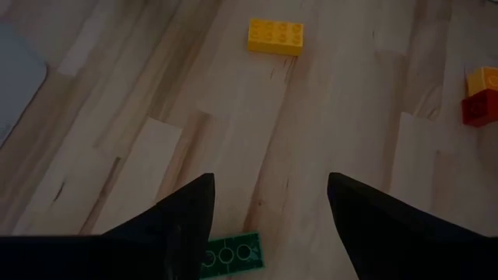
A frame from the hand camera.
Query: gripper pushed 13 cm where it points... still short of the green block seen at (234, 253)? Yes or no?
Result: no
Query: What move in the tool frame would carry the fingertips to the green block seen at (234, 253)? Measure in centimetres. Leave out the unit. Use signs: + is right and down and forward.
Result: [-2.5, +11.3, +7.8]
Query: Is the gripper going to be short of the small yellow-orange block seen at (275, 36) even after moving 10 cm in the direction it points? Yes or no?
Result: yes
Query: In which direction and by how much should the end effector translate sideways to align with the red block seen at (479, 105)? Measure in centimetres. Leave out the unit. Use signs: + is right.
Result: +24.7
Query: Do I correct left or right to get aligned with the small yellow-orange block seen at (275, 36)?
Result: right
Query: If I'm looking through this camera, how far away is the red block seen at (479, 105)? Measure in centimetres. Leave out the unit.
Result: 28.1
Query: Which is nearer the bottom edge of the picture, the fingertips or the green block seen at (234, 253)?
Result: the green block seen at (234, 253)
